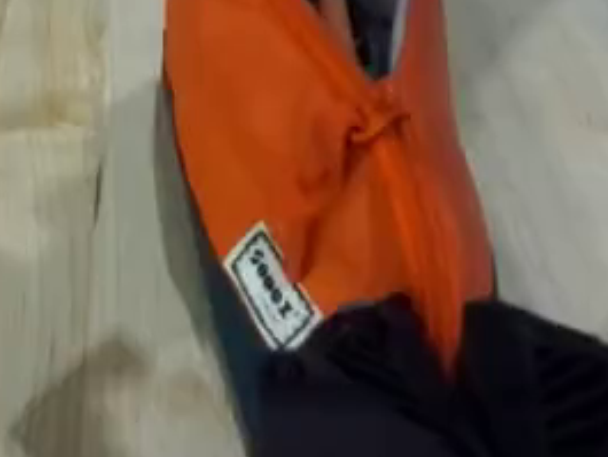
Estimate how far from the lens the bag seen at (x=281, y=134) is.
21.0 centimeters
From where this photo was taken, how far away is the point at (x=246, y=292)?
22.7 centimeters
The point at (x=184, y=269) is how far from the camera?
29.1 centimeters
